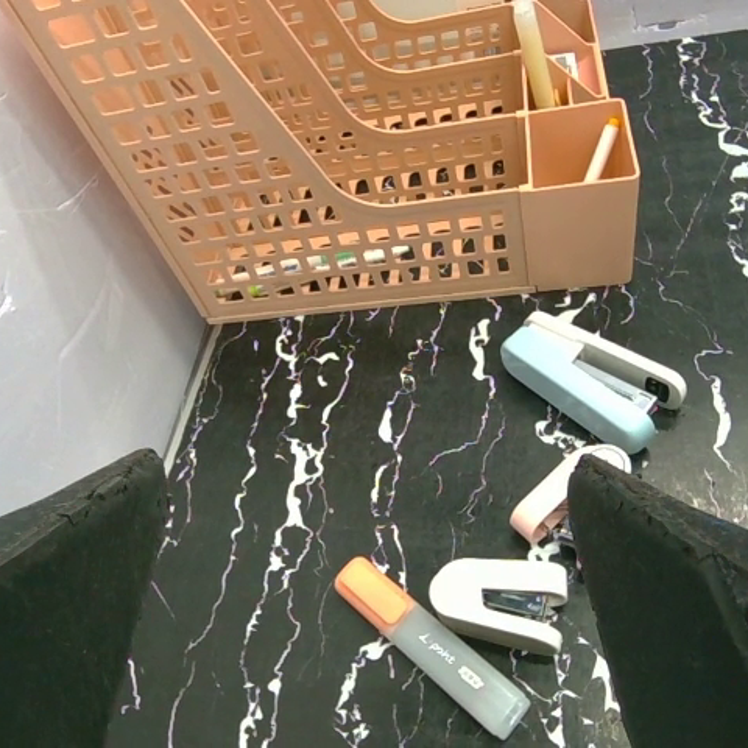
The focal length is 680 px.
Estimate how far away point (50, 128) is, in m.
0.411
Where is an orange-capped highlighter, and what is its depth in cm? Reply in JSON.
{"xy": [477, 686], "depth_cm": 31.7}
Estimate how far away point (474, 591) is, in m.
0.331
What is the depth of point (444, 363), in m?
0.454
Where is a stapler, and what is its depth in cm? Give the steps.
Position in the image: (496, 596)
Edges: (430, 596), (551, 609)
Size in pixels = √((551 − 430)² + (609 − 596)²) = 122 px
Real size ≈ 5.9 cm
Depth = focal length × real size / size in pixels = 680 × 5.9 / 122 = 32.9 cm
